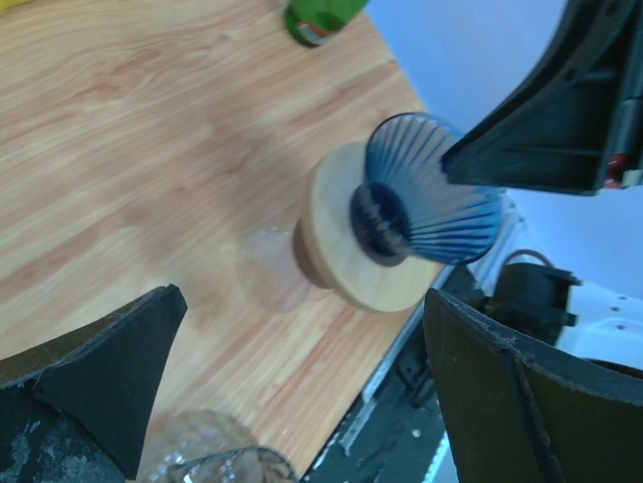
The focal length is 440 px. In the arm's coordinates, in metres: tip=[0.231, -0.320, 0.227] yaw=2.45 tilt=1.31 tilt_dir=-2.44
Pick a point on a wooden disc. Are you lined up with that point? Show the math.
Wooden disc: at (383, 289)
Where the gripper would land if it went straight down: (135, 355)
Error right in the image ≈ 0.117 m
Error up in the image ≈ 0.039 m
Image right, in the arm's axes = (cos(yaw), sin(yaw)) = (cos(2.45), sin(2.45)) = (-0.770, 0.638)
Image up, in the arm's axes = (-sin(yaw), cos(yaw)) = (-0.638, -0.770)
Move = error right × image right + error up × image up = 0.117 × (-0.770, 0.638) + 0.039 × (-0.638, -0.770) = (-0.115, 0.045) m
Target = tip + move = (0.231, -0.320) + (-0.115, 0.045) = (0.116, -0.275) m
Distance to move = √((-0.115)² + 0.045²) = 0.123 m
Lined up (within 0.02 m)? 0.123 ≥ 0.02, so no
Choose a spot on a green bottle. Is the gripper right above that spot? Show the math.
Green bottle: at (312, 29)
Where the gripper would land if it went straight down: (135, 355)
Error right in the image ≈ 0.134 m
Error up in the image ≈ 0.367 m
Image right, in the arm's axes = (cos(yaw), sin(yaw)) = (cos(2.45), sin(2.45)) = (-0.770, 0.638)
Image up, in the arm's axes = (-sin(yaw), cos(yaw)) = (-0.638, -0.770)
Move = error right × image right + error up × image up = 0.134 × (-0.770, 0.638) + 0.367 × (-0.638, -0.770) = (-0.337, -0.197) m
Target = tip + move = (0.231, -0.320) + (-0.337, -0.197) = (-0.106, -0.517) m
Distance to move = √((-0.337)² + (-0.197)²) = 0.390 m
Lined up (within 0.02 m)? 0.390 ≥ 0.02, so no
